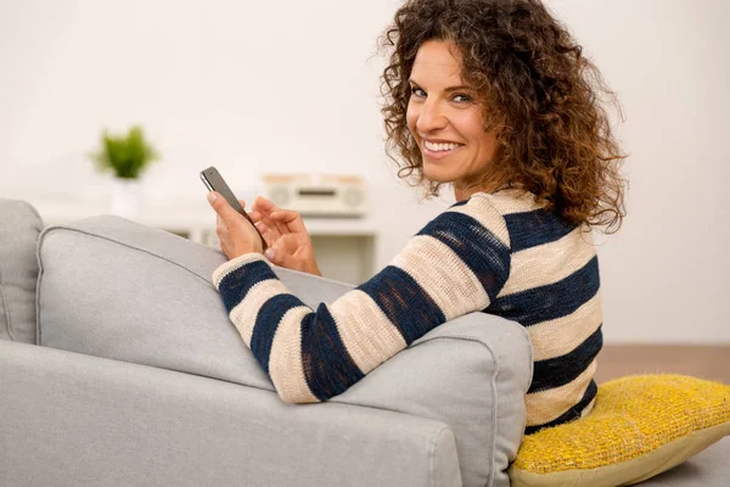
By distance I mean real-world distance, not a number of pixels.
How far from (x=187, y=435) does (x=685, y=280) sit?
11.6 feet

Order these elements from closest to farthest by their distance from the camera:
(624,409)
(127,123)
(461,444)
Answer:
(461,444), (624,409), (127,123)

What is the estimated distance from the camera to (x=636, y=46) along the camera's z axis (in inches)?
159

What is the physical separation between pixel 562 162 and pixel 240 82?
270 centimetres

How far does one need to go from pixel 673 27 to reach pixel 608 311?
4.35ft

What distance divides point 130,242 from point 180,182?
8.77ft

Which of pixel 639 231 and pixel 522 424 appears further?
pixel 639 231

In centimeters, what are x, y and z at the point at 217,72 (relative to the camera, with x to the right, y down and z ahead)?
(-63, -73, 383)

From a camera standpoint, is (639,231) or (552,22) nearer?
(552,22)

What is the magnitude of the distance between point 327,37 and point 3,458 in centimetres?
299

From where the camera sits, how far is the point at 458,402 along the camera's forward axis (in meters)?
1.01

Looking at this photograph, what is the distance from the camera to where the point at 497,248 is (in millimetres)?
1150

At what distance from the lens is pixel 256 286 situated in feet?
3.84

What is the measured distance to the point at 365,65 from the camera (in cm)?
389

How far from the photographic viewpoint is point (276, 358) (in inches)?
41.9

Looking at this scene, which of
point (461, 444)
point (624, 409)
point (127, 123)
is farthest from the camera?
point (127, 123)

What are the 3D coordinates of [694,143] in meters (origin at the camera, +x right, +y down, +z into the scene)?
(1.51, -0.46, 4.11)

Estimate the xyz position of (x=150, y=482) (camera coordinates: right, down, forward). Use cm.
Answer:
(-26, 29, 108)

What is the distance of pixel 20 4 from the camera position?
3.72m

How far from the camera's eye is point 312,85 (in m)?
3.90

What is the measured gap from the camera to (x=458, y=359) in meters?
1.01

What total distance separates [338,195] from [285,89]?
62cm

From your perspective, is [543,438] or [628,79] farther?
[628,79]
